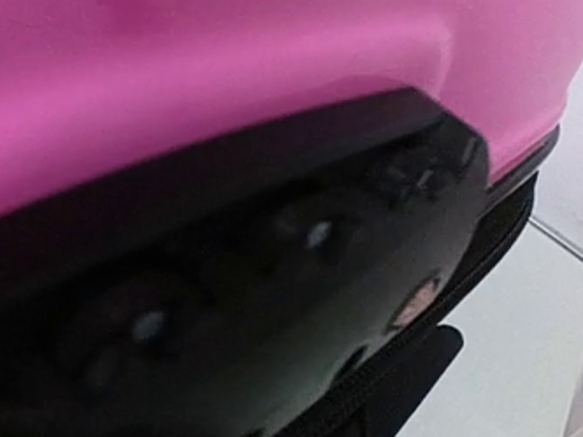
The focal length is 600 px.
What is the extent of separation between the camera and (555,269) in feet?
1.308

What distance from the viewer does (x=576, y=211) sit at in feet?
1.484

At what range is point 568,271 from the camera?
15.85 inches

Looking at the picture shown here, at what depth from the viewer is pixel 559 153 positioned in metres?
0.442

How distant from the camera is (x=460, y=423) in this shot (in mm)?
268
